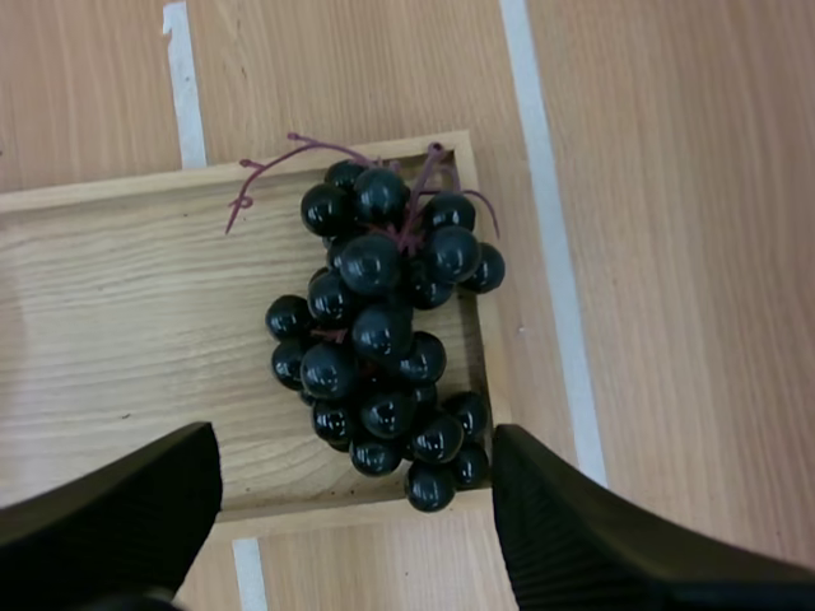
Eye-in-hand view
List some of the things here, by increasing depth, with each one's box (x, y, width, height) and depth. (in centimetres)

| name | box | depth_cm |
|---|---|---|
| black grape bunch | [227, 134, 279, 378] | 17.8 |
| wooden tray | [0, 132, 512, 382] | 22.8 |

